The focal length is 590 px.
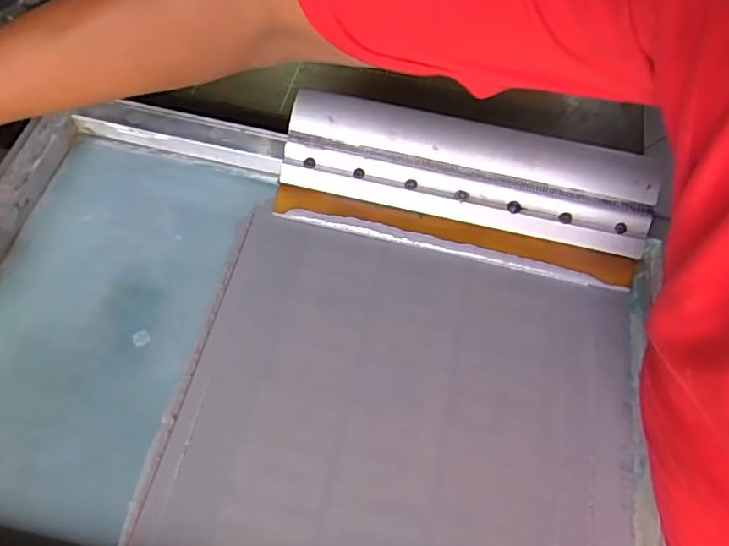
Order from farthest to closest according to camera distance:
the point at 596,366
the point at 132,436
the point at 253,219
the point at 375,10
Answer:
the point at 253,219
the point at 596,366
the point at 132,436
the point at 375,10

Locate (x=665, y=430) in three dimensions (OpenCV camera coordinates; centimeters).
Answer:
(20.6, 10.8, 40.5)

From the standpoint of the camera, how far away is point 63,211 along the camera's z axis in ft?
1.84

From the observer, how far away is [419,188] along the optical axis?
0.56 metres

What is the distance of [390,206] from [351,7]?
281 mm

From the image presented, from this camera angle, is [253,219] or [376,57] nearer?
[376,57]

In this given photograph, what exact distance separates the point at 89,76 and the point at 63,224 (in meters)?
0.25

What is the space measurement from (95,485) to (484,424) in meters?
0.31

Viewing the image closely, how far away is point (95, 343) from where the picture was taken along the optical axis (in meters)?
0.50

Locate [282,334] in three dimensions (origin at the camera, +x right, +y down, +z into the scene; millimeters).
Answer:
(-72, 54, 520)

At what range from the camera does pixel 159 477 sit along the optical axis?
45.1cm

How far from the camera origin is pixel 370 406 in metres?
0.49

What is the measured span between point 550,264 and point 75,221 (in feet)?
1.48

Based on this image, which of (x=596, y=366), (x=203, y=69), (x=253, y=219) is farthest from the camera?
(x=253, y=219)

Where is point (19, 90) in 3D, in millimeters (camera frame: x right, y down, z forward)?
(-210, -111, 359)

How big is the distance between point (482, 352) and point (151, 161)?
1.248ft

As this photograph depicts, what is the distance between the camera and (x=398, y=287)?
550mm

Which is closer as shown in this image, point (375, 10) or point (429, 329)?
point (375, 10)

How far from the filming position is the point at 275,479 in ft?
1.50

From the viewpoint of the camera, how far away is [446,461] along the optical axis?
0.47 metres

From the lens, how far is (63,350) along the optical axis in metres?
0.50

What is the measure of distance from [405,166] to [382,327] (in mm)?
154

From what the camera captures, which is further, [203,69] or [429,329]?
[429,329]
